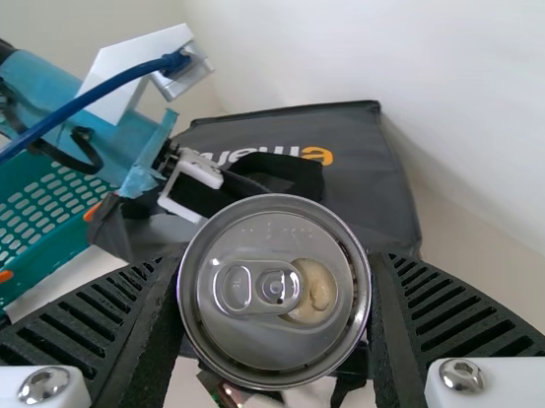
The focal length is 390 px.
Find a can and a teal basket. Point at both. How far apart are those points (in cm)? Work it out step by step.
Can: at (274, 285), depth ≈ 10.5 cm
Teal basket: at (39, 199), depth ≈ 74.5 cm
Difference in the image plane ≈ 51.2 cm
Depth difference = 74.5 - 10.5 = 64.0 cm
Distance = √(difference in the image plane² + depth difference²) = √(51.2² + 64.0²) = 82.0 cm
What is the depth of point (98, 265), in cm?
61.6
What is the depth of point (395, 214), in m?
0.319
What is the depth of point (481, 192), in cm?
53.1
